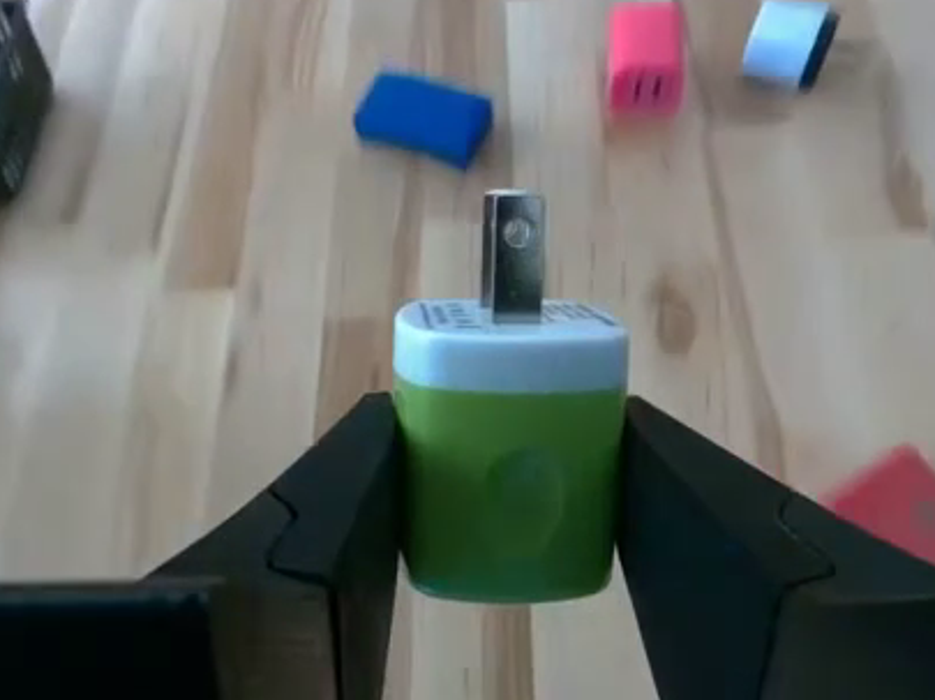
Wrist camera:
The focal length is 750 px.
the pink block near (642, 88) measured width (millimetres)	32
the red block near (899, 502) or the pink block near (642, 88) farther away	pink block
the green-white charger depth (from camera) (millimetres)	85
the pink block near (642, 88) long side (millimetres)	49
